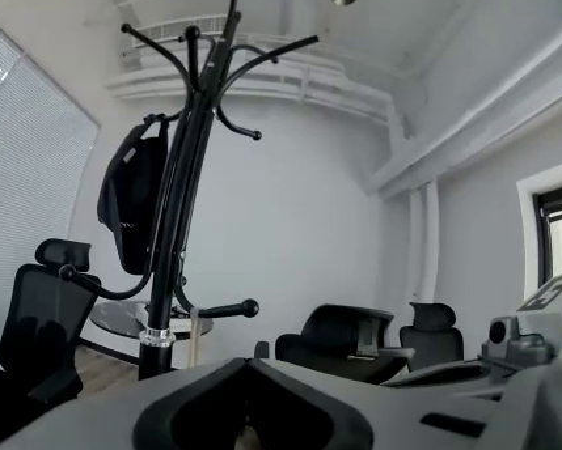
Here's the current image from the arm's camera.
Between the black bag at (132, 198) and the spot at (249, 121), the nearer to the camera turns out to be the black bag at (132, 198).
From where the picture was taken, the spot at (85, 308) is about 596 millimeters away.
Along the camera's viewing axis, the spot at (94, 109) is 1364 millimeters out.
